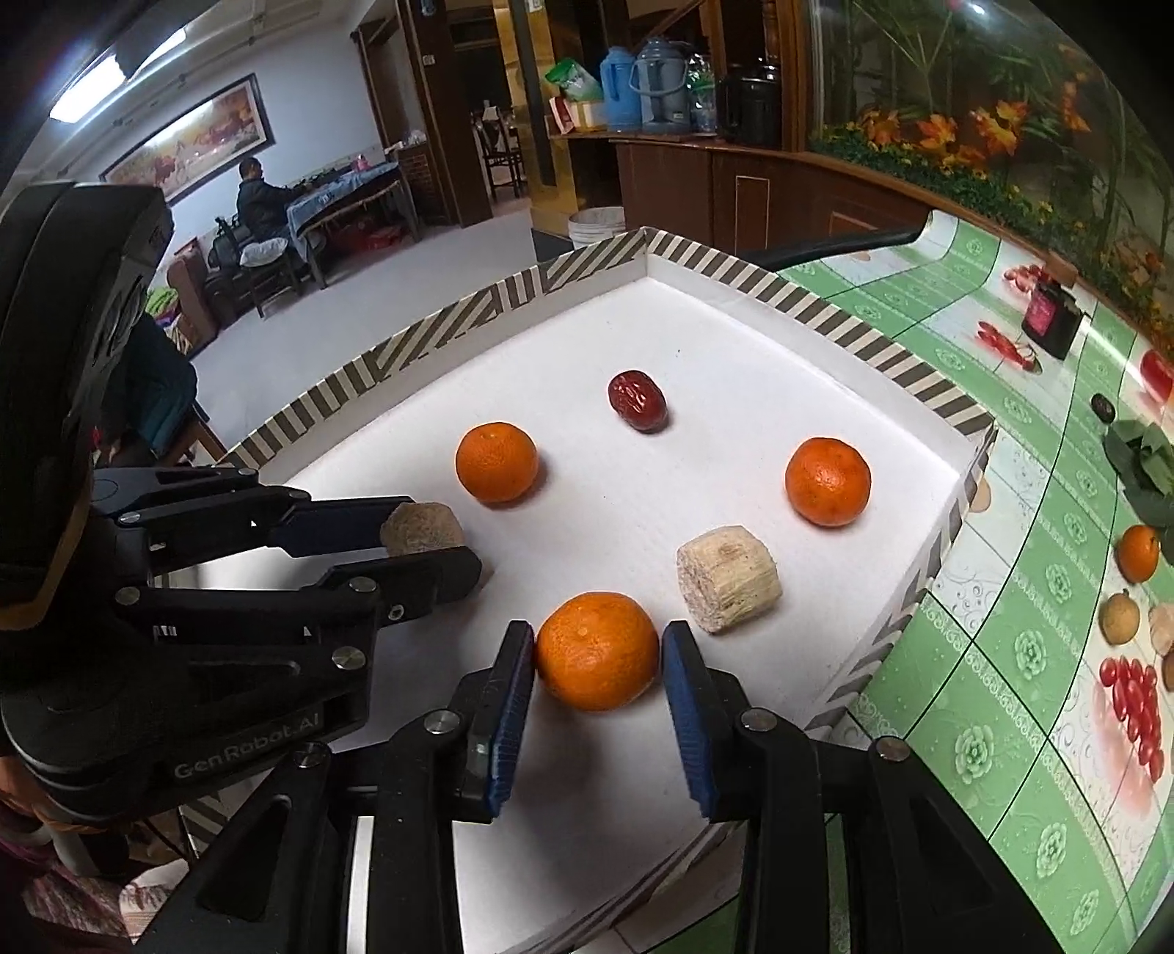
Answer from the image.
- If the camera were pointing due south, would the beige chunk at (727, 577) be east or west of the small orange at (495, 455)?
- West
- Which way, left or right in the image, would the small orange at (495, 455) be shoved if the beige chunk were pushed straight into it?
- Left
